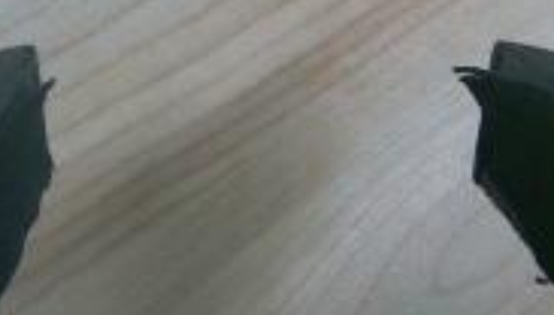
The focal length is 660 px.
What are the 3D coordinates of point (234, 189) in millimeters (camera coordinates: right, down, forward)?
(-9, 6, 135)

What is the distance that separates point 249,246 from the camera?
0.136 m

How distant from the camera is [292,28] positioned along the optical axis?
136 millimetres

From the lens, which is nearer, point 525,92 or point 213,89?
point 525,92

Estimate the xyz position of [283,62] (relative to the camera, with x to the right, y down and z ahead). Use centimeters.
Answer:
(0.1, -2.0, 13.6)

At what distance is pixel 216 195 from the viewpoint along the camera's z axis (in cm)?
13.4

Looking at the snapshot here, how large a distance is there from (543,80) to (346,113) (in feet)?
0.169

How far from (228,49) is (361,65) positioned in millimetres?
28

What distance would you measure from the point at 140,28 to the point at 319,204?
5.1 cm

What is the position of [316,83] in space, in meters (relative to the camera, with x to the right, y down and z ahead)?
(0.008, -0.016, 0.137)

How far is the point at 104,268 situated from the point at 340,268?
4.8 cm

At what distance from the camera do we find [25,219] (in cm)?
9.4

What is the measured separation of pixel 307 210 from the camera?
0.452 feet

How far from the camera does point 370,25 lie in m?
0.140

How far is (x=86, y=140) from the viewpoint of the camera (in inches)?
5.05

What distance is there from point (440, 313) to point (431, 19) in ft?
0.204

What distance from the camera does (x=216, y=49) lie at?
0.133m

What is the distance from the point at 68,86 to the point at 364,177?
0.209 feet

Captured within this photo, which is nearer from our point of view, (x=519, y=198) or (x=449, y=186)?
(x=519, y=198)

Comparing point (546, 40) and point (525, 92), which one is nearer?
point (525, 92)

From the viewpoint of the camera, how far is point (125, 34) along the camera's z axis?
12.9 cm
